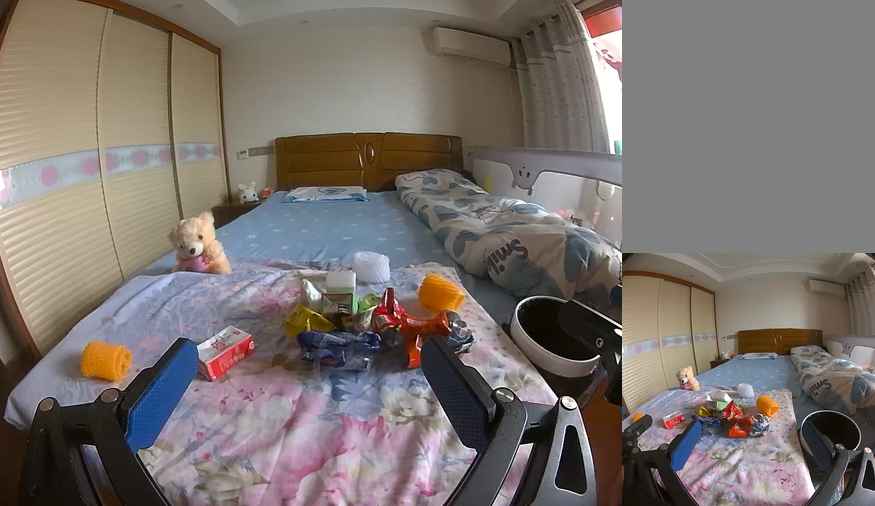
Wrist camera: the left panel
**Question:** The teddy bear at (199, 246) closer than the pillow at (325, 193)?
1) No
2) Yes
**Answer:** 2) Yes

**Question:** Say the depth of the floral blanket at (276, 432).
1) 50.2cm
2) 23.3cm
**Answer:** 2) 23.3cm

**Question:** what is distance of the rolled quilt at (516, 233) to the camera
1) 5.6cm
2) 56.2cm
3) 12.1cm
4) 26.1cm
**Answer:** 2) 56.2cm

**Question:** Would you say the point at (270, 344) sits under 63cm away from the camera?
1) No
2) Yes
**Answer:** 2) Yes

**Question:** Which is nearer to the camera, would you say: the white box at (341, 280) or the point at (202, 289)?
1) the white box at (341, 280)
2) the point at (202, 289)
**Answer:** 1) the white box at (341, 280)

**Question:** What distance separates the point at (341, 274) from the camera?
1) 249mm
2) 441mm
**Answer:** 2) 441mm

